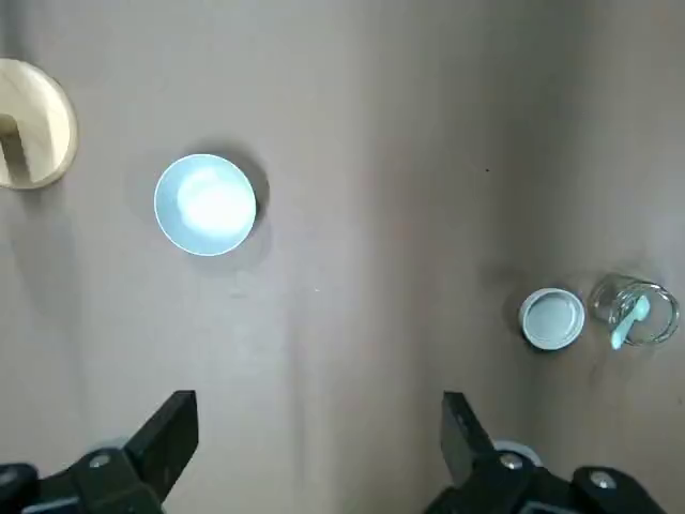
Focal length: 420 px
[request] How should I move, left or right, to get my gripper in line with the bowl at <206, 203>?
[reply] Left.
[request] Along the line the hand is pointing, how far ahead of the fingertips does the bowl at <206, 203> lie? Roughly is fine.
[reply] 38 centimeters.
